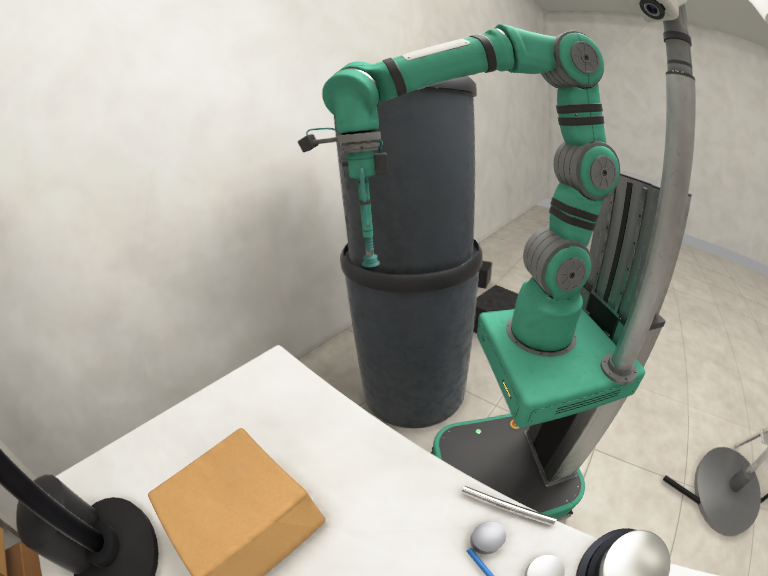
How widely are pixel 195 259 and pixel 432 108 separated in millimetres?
1229

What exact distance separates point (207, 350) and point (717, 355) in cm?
362.5

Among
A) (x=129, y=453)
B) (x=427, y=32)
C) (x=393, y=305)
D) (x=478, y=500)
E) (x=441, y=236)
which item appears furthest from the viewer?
(x=427, y=32)

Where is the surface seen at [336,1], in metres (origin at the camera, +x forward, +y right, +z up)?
(1.302, -0.291, 1.757)

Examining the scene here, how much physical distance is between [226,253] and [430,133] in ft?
3.729

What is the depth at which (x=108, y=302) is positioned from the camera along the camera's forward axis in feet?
3.275

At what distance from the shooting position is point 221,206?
4.345 ft

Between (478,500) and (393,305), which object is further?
(393,305)

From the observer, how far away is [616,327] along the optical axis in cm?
56.7

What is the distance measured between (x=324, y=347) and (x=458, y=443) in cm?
123.4

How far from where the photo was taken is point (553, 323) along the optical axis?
0.545 meters

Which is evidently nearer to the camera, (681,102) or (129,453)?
(681,102)

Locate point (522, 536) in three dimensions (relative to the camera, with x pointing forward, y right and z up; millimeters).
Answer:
(358, 229, -411)

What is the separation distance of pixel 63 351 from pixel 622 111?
732.5cm

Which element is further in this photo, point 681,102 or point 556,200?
point 556,200

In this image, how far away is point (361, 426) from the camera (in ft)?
2.004

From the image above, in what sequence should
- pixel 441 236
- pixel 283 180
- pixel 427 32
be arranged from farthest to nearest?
pixel 427 32, pixel 283 180, pixel 441 236

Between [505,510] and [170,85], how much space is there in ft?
5.876

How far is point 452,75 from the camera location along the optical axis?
387mm

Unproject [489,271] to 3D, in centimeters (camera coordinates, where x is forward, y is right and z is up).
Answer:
(259.8, 92.4, 14.5)

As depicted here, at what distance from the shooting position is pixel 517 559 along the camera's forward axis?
0.323 meters

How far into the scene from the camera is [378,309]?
1.141 meters

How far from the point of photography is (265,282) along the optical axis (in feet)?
5.389
